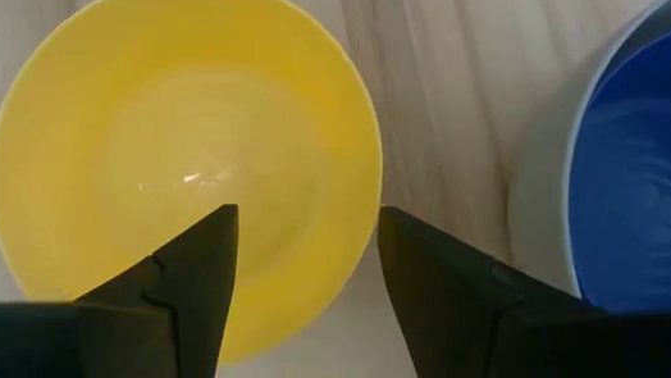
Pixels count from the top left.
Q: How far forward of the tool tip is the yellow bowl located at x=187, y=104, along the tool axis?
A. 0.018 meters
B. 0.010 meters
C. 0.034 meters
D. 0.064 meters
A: D
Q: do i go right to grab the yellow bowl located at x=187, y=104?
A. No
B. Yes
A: A
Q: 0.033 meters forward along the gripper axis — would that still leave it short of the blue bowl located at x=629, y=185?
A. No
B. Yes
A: B
